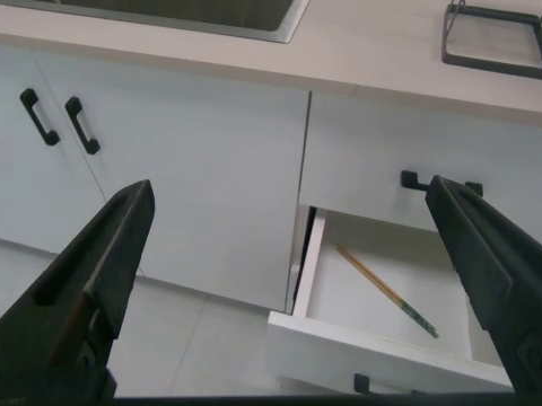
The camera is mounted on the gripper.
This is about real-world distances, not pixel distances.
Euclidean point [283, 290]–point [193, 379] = 32.4 centimetres.
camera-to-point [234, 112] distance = 44.7 centimetres.
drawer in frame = Yes.
